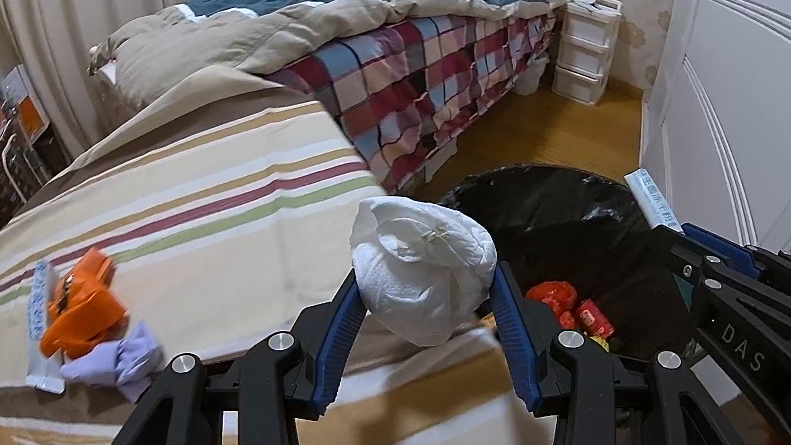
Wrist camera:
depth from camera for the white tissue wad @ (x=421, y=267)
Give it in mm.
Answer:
approximately 106mm
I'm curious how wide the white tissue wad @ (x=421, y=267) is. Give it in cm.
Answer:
approximately 4.7cm
